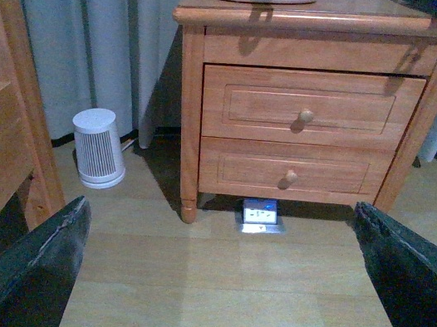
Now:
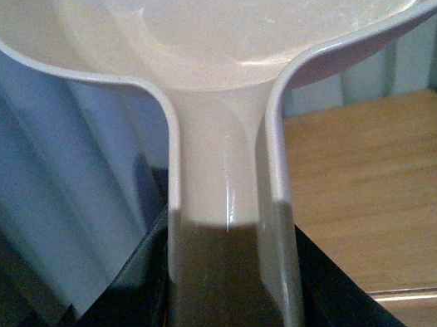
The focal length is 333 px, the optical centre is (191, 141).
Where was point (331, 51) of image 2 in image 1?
out of view
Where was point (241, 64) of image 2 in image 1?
out of view
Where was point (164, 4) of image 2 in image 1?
out of view
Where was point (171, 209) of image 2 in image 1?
moved
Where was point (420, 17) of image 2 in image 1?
out of view
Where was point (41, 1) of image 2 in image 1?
out of view
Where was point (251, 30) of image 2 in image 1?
out of view
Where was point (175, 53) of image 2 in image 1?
out of view
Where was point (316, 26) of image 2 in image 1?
out of view
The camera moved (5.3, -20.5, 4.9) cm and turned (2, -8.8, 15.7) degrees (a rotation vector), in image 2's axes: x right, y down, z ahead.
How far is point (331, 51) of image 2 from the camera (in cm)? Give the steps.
Same point in image 1: out of view, so can't triangulate
Depth ~ 7.7 cm
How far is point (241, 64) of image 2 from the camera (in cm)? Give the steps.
Same point in image 1: out of view, so can't triangulate
Depth ~ 16.4 cm
